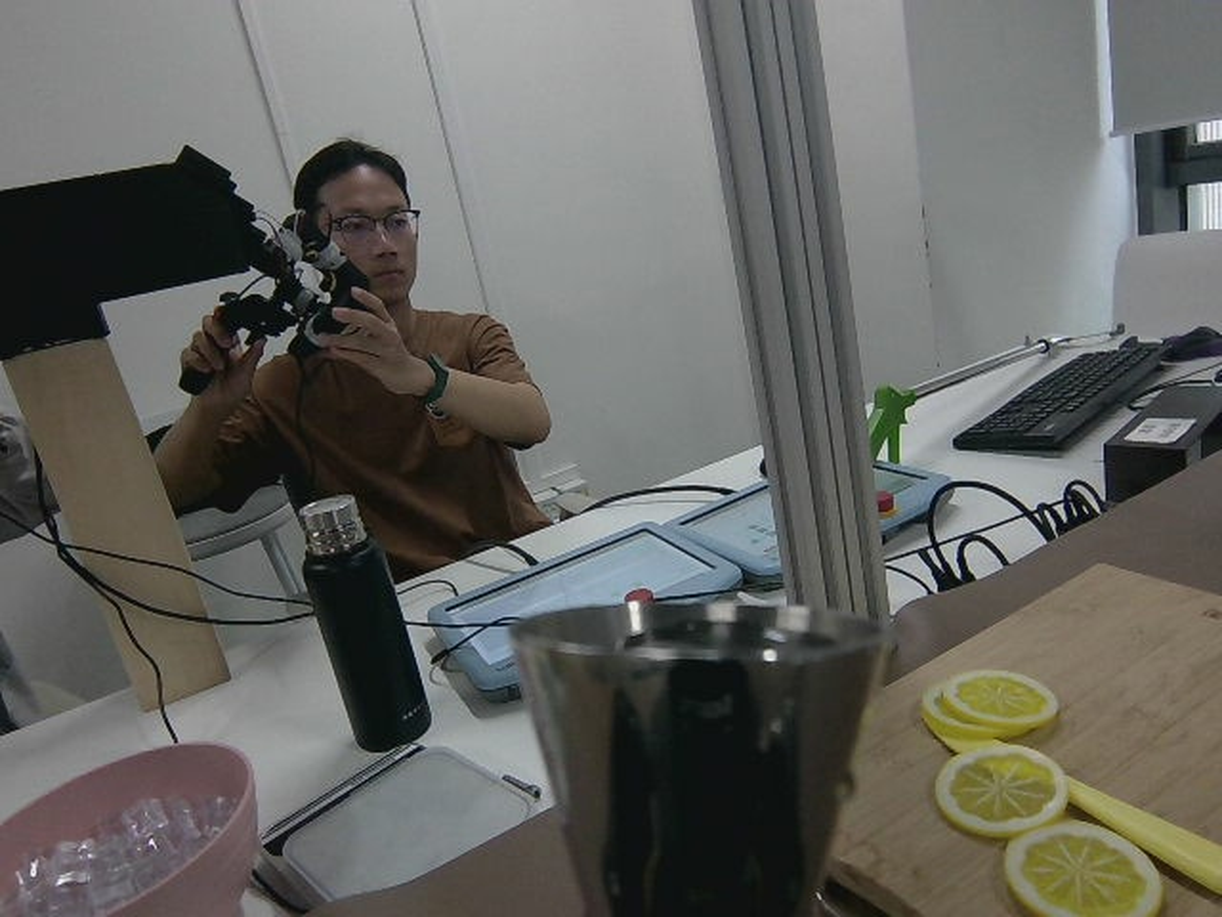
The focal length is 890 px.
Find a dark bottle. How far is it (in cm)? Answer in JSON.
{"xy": [346, 568], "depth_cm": 74.3}
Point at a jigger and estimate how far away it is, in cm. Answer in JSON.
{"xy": [697, 725], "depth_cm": 19.0}
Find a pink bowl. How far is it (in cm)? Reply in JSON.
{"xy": [210, 883], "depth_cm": 54.7}
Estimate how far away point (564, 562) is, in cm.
103.3
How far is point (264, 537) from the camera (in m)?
1.79
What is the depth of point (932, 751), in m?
0.46
